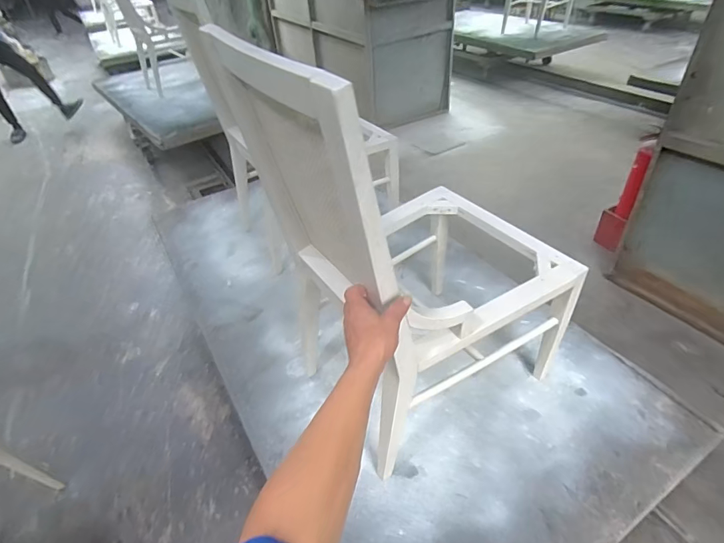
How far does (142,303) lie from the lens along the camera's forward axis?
2.234m

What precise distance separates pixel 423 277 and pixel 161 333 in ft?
4.350

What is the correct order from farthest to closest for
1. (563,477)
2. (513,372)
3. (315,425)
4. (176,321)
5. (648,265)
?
1. (176,321)
2. (648,265)
3. (513,372)
4. (563,477)
5. (315,425)

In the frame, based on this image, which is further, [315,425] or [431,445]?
[431,445]

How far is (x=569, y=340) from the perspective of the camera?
51.73 inches

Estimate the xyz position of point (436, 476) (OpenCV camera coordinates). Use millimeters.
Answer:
(182, 499, 1032)

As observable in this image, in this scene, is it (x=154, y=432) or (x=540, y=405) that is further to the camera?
(x=154, y=432)

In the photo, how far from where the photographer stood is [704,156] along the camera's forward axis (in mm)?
1557

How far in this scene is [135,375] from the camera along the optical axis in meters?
1.812

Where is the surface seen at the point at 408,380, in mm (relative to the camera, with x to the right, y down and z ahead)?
(89, 209, 808)

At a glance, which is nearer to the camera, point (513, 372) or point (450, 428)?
point (450, 428)

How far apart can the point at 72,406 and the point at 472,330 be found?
1.695 meters

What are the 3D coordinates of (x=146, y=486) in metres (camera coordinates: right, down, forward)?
(-0.741, 0.738, 1.459)

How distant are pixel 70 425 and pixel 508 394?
1.642m

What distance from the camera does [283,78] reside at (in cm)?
49.2

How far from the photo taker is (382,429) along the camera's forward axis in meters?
0.924

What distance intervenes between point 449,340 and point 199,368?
141.5 centimetres

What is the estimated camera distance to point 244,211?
1.835 meters

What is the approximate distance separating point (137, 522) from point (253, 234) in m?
1.113

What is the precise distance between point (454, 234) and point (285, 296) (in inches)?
45.41

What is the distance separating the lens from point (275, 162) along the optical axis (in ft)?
2.744

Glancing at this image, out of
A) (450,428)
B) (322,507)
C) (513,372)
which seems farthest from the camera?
(513,372)

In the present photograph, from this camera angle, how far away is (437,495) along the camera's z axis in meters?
1.002
